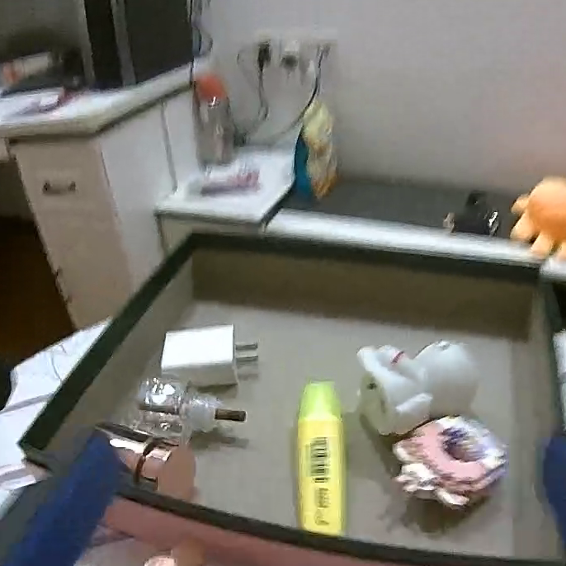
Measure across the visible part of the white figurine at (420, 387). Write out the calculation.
Actual size ≈ 6.8 cm
Endpoints: (360, 393), (477, 383)
Size in the image = sqrt((477 - 360)^2 + (393 - 383)^2) = 117 px
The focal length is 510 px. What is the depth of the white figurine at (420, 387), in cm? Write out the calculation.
Depth = focal length * actual size / size in the image = 510 * 6.8 / 117 = 29.6 cm
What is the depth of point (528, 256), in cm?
101.9
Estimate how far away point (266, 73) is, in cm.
131.5
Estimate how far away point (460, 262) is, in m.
0.365
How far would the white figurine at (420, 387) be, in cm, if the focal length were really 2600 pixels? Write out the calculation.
Depth = focal length * actual size / size in the image = 2600 * 6.8 / 117 = 151.1 cm
